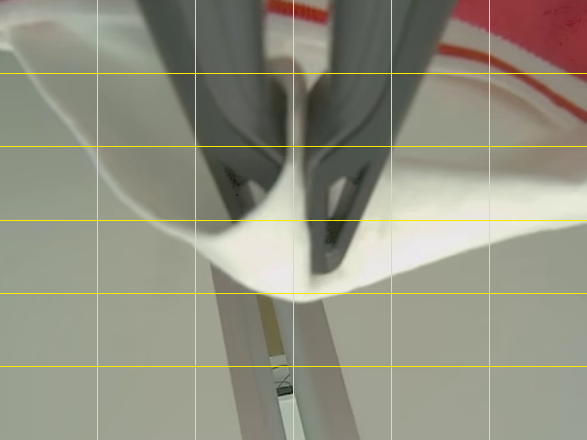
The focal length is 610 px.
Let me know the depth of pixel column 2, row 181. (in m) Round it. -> 0.50 m
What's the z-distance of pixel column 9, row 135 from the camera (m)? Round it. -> 0.52 m
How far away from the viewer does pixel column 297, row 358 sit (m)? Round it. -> 0.46 m
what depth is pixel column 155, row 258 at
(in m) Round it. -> 0.48 m
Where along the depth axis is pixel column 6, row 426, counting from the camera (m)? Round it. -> 0.40 m
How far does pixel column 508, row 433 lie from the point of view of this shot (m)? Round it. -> 0.45 m
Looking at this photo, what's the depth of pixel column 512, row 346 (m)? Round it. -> 0.48 m
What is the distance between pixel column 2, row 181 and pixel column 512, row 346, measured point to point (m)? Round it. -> 0.43 m
